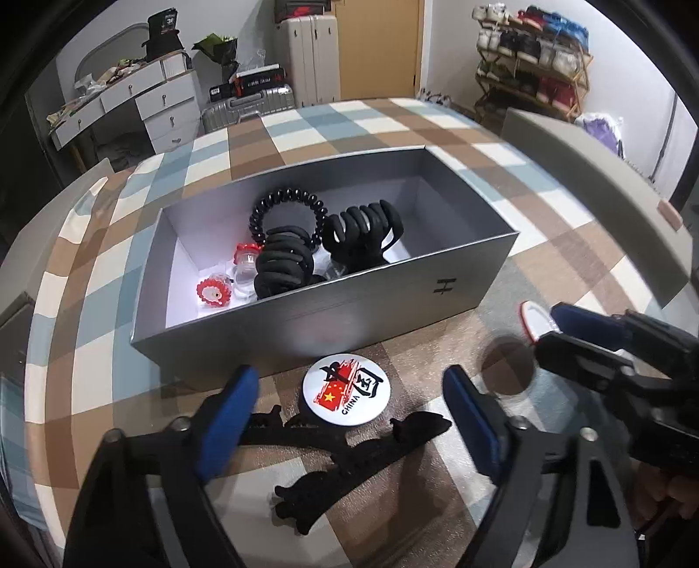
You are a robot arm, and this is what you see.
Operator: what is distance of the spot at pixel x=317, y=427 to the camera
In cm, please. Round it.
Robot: about 12 cm
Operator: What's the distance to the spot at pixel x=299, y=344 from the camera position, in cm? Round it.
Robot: about 12 cm
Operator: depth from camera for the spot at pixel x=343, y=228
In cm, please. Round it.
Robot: about 15 cm
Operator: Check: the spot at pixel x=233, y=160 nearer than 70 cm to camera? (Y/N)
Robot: Y
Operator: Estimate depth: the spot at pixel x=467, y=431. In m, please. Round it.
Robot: about 0.08 m
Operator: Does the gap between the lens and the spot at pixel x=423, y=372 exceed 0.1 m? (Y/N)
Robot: Y
